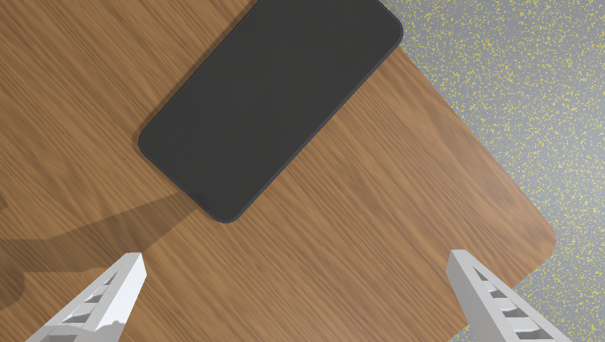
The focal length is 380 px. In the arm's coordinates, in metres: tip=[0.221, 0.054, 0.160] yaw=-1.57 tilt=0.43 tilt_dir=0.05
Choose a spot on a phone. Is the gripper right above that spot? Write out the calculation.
Phone: at (265, 97)
Going straight down, the gripper lands at: (301, 205)
Gap right in the image ≈ -0.020 m
Gap up in the image ≈ 0.065 m
Image right, in the arm's axes = (cos(yaw), sin(yaw)) = (cos(-1.57), sin(-1.57)) = (0.001, -1.000)
Image up, in the arm's axes = (-sin(yaw), cos(yaw)) = (1.000, 0.001)
Move = gap right × image right + gap up × image up = -0.020 × (0.001, -1.000) + 0.065 × (1.000, 0.001) = (0.065, 0.020) m
Goal = tip + move = (0.221, 0.054) + (0.065, 0.020) = (0.286, 0.074) m
Distance to move = √(0.065² + 0.020²) = 0.068 m
Lined up (within 0.02 m)? 0.068 ≥ 0.02, so no
